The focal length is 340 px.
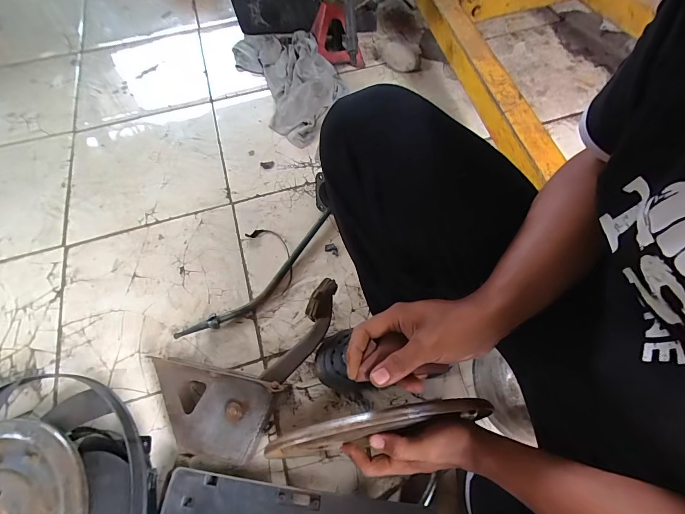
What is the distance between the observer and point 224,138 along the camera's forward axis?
0.926 metres

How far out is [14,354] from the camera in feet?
2.211

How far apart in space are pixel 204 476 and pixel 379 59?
3.584 ft

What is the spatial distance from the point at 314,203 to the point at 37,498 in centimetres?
69.4

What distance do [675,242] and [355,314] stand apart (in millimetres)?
537

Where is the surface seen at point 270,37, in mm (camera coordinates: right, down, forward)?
(-228, -689, 1073)

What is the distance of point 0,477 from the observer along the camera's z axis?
48.5cm

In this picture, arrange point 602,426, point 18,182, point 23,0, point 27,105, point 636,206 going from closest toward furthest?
point 636,206 < point 602,426 < point 18,182 < point 27,105 < point 23,0

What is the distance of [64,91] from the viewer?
99.3cm

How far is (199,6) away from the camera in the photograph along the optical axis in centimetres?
119.2

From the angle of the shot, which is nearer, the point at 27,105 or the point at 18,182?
the point at 18,182

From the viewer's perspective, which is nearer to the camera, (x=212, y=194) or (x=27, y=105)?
(x=212, y=194)

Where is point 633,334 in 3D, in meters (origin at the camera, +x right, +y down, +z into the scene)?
(0.261, 0.070, 0.306)

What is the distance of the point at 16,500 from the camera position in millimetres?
473

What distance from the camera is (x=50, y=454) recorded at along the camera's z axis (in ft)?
1.616

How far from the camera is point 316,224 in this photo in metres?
0.794

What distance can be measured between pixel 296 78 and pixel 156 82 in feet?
1.491

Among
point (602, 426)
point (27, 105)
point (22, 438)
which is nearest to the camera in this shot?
point (602, 426)

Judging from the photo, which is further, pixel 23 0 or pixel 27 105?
pixel 23 0

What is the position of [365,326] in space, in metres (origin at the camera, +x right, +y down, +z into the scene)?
(0.024, 0.070, 0.346)

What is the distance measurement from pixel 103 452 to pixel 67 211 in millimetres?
586

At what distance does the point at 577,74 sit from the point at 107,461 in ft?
4.402

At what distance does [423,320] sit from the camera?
325 millimetres
